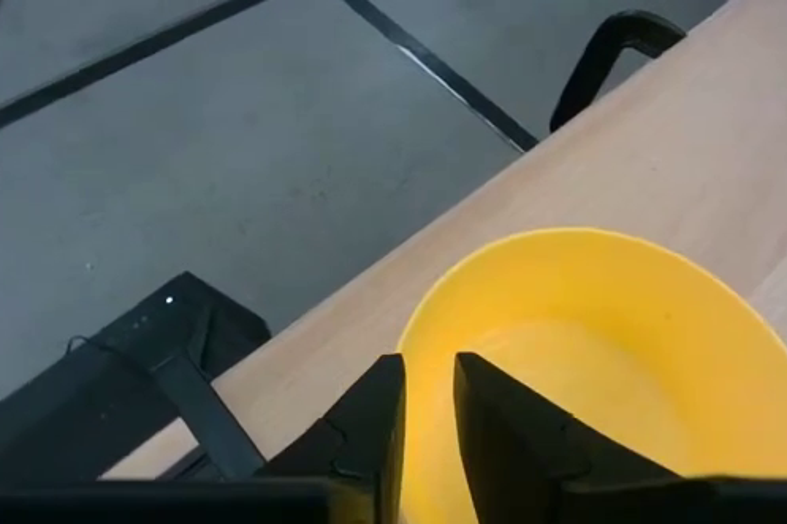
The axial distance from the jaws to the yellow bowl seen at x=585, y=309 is 2.7 inches.
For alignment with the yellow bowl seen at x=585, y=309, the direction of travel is right.
